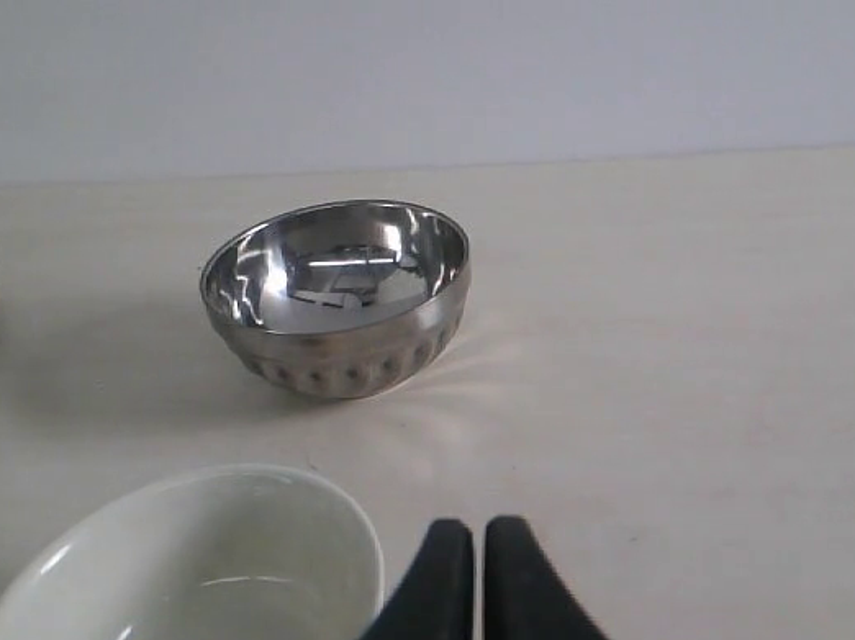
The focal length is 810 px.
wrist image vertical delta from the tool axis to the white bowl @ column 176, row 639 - down: 13 centimeters
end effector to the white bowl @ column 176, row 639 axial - 15 centimeters
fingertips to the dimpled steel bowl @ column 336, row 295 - 34 centimeters
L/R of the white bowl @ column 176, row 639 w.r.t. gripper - left
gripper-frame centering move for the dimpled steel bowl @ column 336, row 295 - left: 8 centimeters, then down: 5 centimeters
